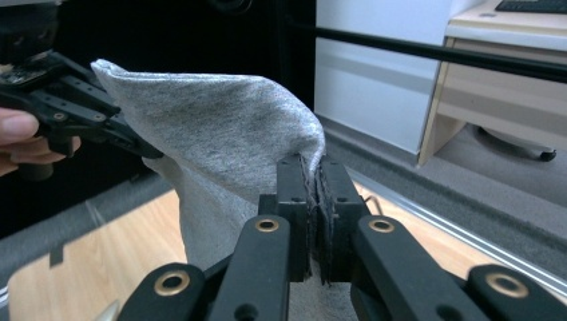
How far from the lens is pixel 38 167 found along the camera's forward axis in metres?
0.25

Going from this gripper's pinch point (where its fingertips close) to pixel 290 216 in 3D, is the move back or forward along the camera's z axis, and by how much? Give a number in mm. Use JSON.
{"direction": "back", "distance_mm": 34}

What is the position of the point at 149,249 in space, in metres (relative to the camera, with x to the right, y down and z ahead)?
(-0.240, 0.160, 0.518)

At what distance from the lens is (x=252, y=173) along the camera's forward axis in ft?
0.40

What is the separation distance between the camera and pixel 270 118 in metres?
0.11

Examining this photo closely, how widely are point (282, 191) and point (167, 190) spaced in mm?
1636

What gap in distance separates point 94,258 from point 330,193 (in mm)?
578

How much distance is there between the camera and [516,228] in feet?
3.88

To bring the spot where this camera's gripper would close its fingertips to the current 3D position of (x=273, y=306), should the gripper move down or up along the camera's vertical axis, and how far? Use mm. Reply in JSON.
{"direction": "down", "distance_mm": 17}

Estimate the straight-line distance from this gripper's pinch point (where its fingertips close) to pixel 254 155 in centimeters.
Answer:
2.3

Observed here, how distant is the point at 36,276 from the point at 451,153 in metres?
1.79

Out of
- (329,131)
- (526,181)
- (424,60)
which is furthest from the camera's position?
(329,131)

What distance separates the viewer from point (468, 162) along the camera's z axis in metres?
1.54

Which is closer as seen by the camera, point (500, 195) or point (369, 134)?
point (500, 195)

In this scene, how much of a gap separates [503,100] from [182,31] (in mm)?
1379

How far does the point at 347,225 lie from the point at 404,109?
60.29 inches

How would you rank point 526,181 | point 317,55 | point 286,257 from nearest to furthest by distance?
point 286,257
point 526,181
point 317,55

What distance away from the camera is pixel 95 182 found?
1512 millimetres

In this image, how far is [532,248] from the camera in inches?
43.56

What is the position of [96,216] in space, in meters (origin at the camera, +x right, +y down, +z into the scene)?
(-0.945, 0.283, 1.467)

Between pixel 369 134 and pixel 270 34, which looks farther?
pixel 369 134

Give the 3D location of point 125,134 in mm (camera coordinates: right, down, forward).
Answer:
(-114, -19, 210)

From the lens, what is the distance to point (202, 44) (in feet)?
4.52

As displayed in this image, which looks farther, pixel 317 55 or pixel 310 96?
pixel 317 55

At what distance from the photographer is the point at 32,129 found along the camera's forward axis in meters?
0.18

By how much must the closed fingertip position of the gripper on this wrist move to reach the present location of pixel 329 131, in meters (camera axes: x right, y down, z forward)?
(0.294, -0.192, 1.779)

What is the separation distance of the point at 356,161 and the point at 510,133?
702mm
